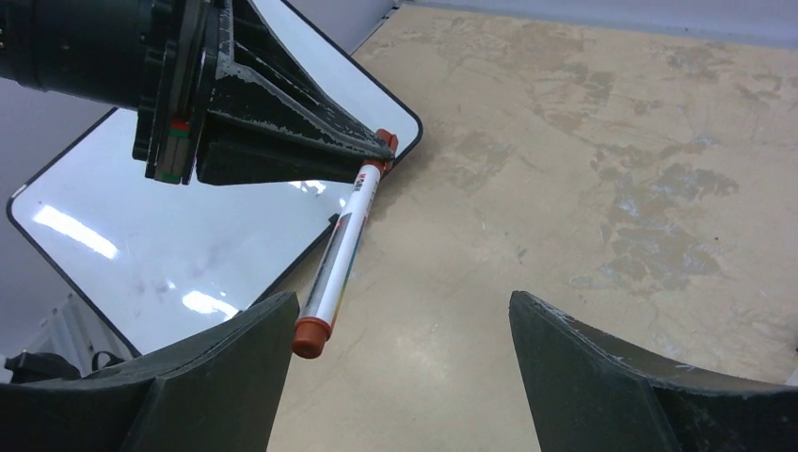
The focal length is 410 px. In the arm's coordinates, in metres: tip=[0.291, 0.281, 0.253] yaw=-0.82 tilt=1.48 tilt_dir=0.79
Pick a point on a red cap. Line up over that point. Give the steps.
Red cap: at (311, 329)
Spot straight below the gripper: (510, 433)
Gap right in the picture ≈ -0.013 m
Gap up in the picture ≈ -0.022 m (measured in the arm's xy plane; from this camera angle, the point appears above the landing spot)
Picture right, in the arm's axes = (cos(yaw), sin(yaw)) = (cos(-0.82), sin(-0.82)) = (0.682, -0.731)
Picture up, in the arm's axes = (-sin(yaw), cos(yaw)) = (0.731, 0.682)
Move = gap right · picture right + gap up · picture up = -0.013 · (0.682, -0.731) + (-0.022) · (0.731, 0.682) = (-0.025, -0.006) m
Goal = tip + move = (0.291, 0.281) + (-0.025, -0.006) = (0.266, 0.275) m
Length of the move = √((-0.025)² + (-0.006)²) = 0.026 m
Lined up before moving (within 0.02 m)? 0.026 ≥ 0.02, so no
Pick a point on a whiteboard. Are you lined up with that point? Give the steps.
Whiteboard: at (170, 253)
Spot straight below the gripper: (510, 433)
Gap right in the picture ≈ -0.336 m
Gap up in the picture ≈ 0.194 m
Picture right, in the arm's axes = (cos(yaw), sin(yaw)) = (cos(-0.82), sin(-0.82)) = (0.682, -0.731)
Picture up, in the arm's axes = (-sin(yaw), cos(yaw)) = (0.731, 0.682)
Move = gap right · picture right + gap up · picture up = -0.336 · (0.682, -0.731) + 0.194 · (0.731, 0.682) = (-0.087, 0.378) m
Goal = tip + move = (0.291, 0.281) + (-0.087, 0.378) = (0.204, 0.659) m
Length of the move = √((-0.087)² + 0.378²) = 0.388 m
Lined up (within 0.02 m)? 0.388 ≥ 0.02, so no
